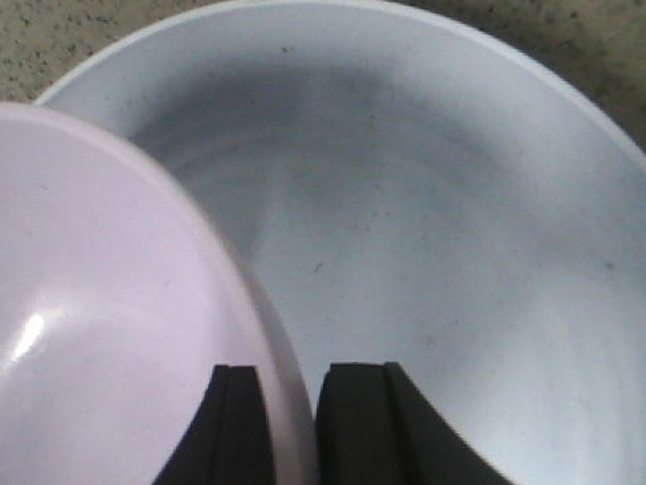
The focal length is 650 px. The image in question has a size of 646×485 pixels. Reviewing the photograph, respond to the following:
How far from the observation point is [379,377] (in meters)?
0.11

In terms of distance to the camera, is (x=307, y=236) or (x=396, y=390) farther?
(x=307, y=236)

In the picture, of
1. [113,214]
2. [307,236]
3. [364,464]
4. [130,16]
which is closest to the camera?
[364,464]

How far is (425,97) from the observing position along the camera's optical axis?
6.74 inches

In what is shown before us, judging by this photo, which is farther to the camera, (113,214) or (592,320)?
(592,320)

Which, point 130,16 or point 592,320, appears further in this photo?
point 130,16

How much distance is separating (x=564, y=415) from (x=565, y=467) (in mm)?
12

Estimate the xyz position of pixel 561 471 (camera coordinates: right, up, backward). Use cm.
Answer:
(5.8, -5.6, -16.4)

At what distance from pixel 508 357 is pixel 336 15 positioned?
9.9cm

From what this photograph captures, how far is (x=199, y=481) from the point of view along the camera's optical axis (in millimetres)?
81

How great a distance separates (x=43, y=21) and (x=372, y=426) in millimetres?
209

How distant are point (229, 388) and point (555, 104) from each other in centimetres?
10.4

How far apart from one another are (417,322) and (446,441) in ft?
0.28

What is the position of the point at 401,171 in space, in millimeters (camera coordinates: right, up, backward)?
(22, 19, -181)

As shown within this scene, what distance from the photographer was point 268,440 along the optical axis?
91 mm

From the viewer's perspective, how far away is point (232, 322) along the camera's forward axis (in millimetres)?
136

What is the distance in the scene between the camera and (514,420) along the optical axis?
16.9cm

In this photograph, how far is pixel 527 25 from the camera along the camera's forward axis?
179 millimetres

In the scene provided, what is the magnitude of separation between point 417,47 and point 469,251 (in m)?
0.05

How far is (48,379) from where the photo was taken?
161 millimetres

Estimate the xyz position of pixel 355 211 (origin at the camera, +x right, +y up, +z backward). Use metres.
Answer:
(0.009, 0.009, -0.185)

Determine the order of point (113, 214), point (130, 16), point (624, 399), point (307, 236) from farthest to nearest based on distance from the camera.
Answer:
point (130, 16) > point (307, 236) > point (624, 399) > point (113, 214)

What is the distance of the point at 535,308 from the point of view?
168 mm
